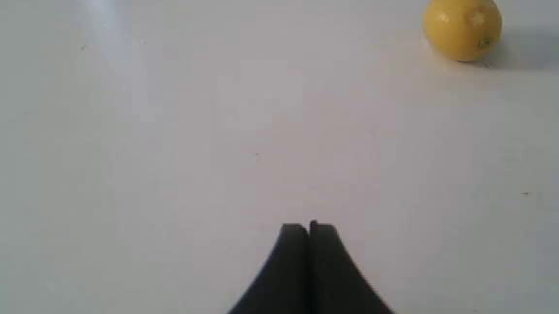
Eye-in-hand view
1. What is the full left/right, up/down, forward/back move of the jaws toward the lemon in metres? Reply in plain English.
I'd say 0.124 m right, 0.020 m up and 0.279 m forward.
